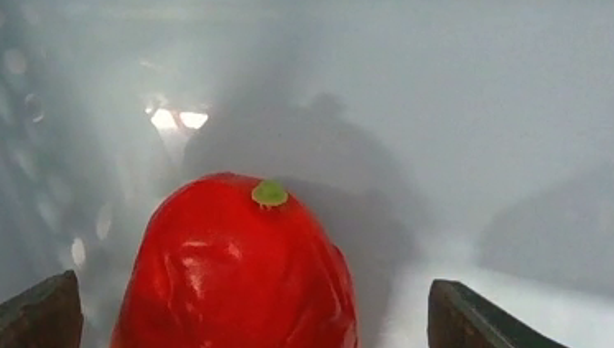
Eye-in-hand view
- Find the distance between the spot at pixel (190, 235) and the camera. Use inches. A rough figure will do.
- About 5 in.
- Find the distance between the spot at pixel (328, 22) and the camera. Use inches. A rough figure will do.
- About 6 in.
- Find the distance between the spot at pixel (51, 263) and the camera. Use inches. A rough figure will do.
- About 7 in.
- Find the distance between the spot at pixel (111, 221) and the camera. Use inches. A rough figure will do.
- About 7 in.
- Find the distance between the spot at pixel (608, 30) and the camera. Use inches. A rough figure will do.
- About 6 in.
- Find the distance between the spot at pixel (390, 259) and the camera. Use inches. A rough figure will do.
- About 7 in.
